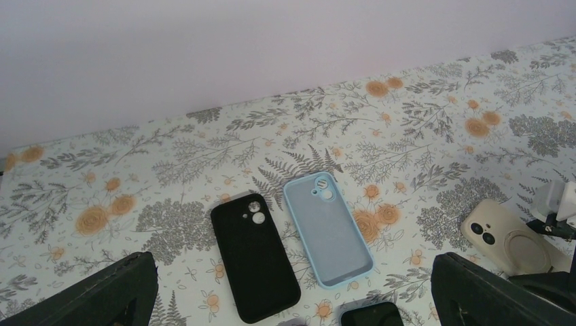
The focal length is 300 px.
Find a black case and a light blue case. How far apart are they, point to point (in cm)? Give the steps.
Black case: pixel (265, 285), depth ≈ 35.2 cm
Light blue case: pixel (339, 254), depth ≈ 37.8 cm
Offset in the image plane ≈ 9.8 cm
Depth offset = 37.8 - 35.2 = 2.6 cm
Total distance = √(offset in the image plane² + depth offset²) = √(9.8² + 2.6²) = 10.1 cm
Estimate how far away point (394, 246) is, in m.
0.389
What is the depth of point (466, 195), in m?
0.430
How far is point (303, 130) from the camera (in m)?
0.481
